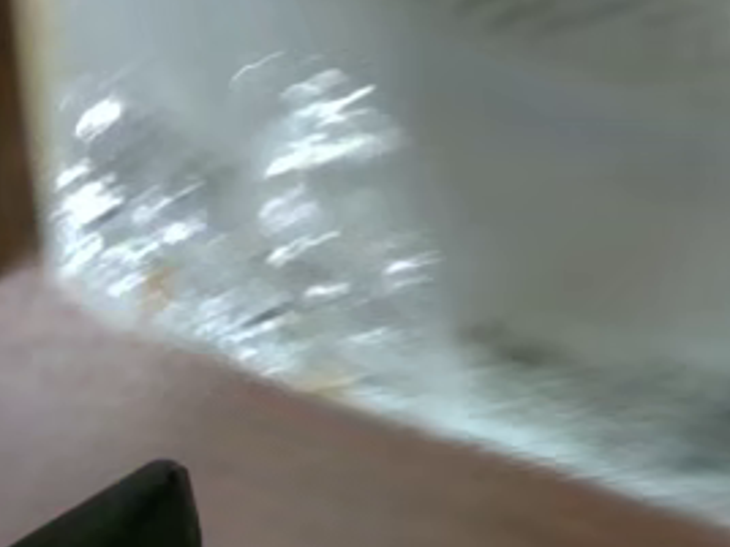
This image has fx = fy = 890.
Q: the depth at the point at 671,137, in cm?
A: Seen from the camera, the point at 671,137 lies at a depth of 14.6 cm.
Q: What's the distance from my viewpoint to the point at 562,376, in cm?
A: From where the picture was taken, the point at 562,376 is about 17.5 cm away.
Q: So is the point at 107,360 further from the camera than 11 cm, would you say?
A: yep
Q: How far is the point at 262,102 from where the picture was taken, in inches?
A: Seen from the camera, the point at 262,102 lies at a depth of 7.1 in.
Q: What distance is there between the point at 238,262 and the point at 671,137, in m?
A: The 3D distance between the point at 238,262 and the point at 671,137 comes to 0.098 m.
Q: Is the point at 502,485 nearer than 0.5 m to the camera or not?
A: yep
